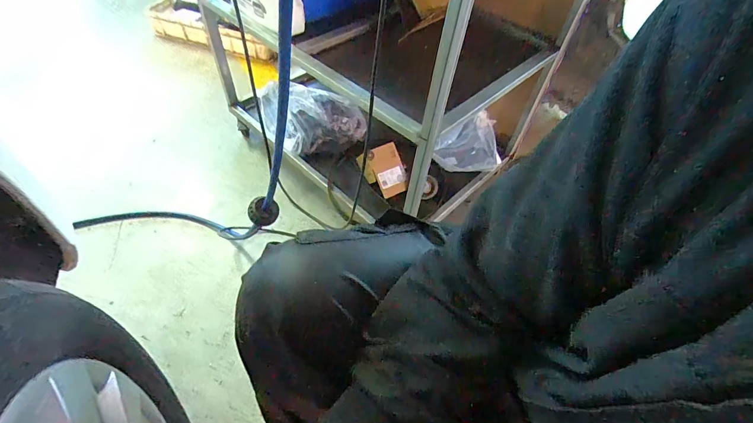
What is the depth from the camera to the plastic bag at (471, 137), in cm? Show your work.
Opposite edges: (432, 158), (501, 158)
True span across the line of sight ≈ 20.8 cm
Apparent span = 501 - 432 = 69 px
Focal length ≈ 370 px
Depth = focal length × true span / apparent span = 370 × 20.8 / 69 = 111.5 cm
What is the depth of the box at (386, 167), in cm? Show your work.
Opposite edges: (377, 146), (396, 195)
True span across the line of sight ≈ 14.9 cm
Apparent span = √((396 - 377)² + (195 - 146)²) = 53 px
Depth = focal length × true span / apparent span = 370 × 14.9 / 53 = 104.0 cm
